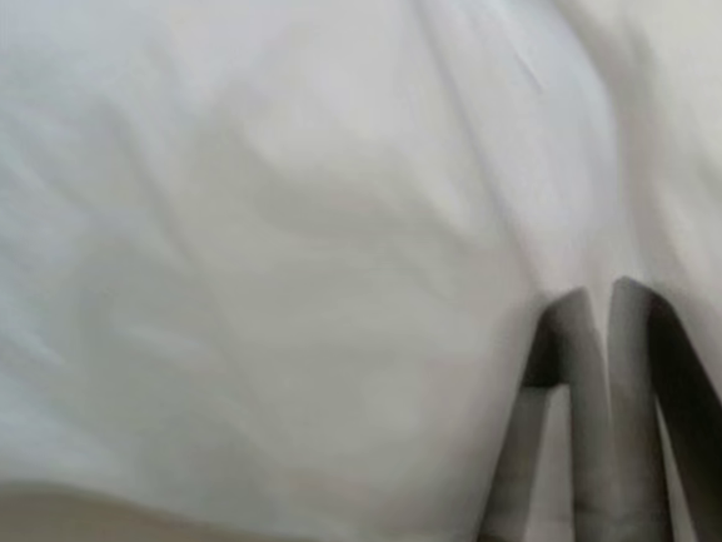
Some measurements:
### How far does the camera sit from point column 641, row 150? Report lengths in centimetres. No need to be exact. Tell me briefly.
30 cm or so.

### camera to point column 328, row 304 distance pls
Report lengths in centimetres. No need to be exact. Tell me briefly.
The depth is 39 cm.

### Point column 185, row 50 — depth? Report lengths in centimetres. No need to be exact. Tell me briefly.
The depth is 37 cm.

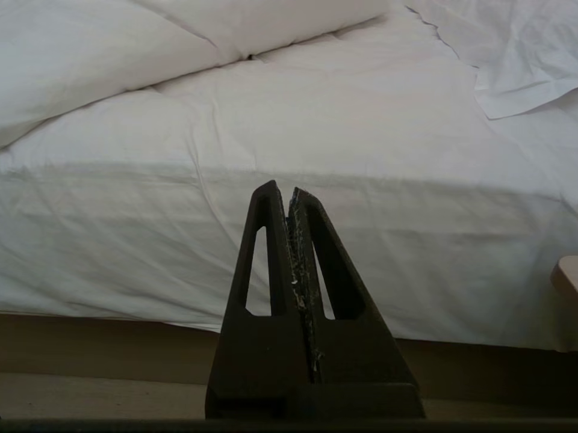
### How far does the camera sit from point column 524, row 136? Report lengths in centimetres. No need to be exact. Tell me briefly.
42 cm or so.

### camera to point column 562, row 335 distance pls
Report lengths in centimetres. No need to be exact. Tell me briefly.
The depth is 48 cm.

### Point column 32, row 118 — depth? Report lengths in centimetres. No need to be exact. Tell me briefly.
The depth is 42 cm.

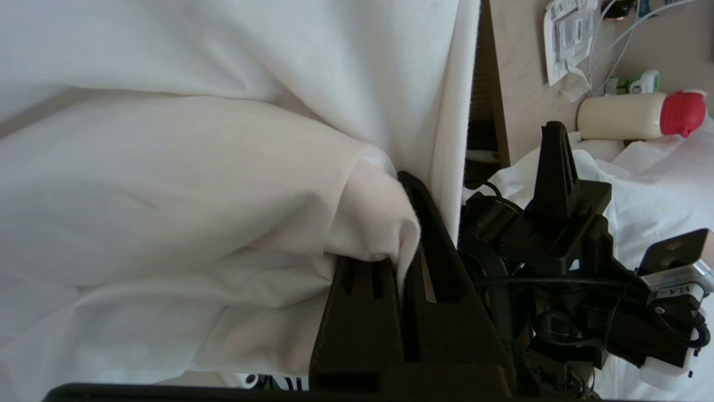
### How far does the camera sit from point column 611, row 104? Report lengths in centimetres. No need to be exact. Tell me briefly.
80 cm or so.

